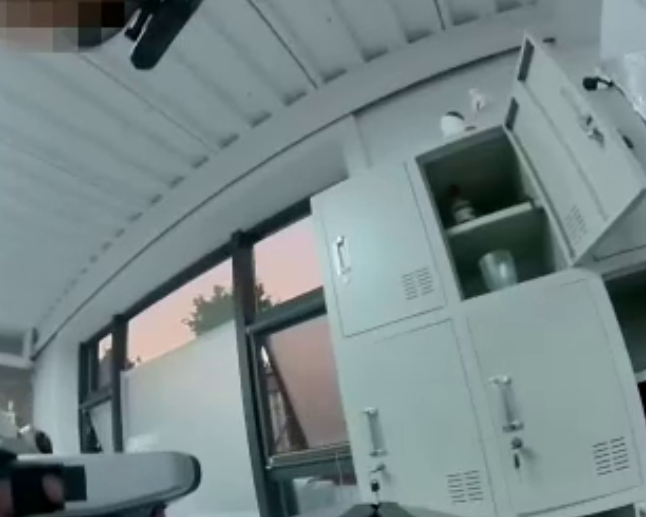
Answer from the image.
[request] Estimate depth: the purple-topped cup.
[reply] This photo doesn't show any purple-topped cup.
